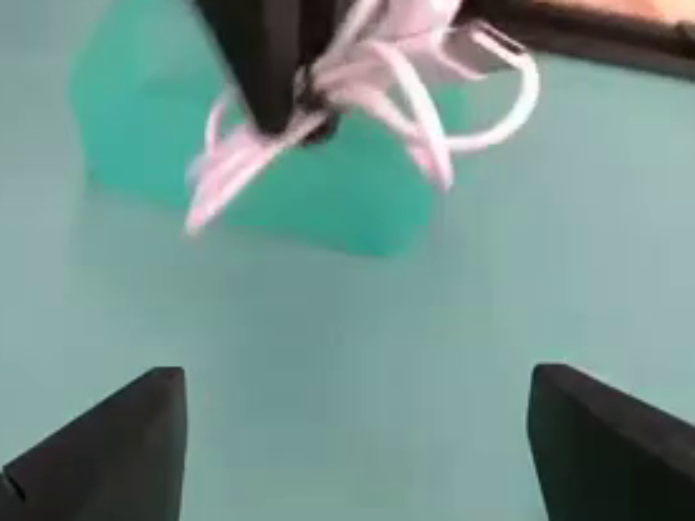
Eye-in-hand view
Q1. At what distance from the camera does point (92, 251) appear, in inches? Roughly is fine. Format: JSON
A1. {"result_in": 15}

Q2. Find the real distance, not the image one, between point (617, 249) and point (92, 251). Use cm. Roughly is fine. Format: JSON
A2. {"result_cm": 28}

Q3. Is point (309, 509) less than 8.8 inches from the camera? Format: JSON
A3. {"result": false}

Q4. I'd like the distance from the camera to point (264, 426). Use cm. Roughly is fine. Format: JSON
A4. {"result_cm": 33}

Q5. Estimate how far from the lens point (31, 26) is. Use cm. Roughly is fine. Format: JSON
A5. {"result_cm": 48}

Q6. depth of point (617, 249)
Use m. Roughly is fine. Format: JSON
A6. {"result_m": 0.46}

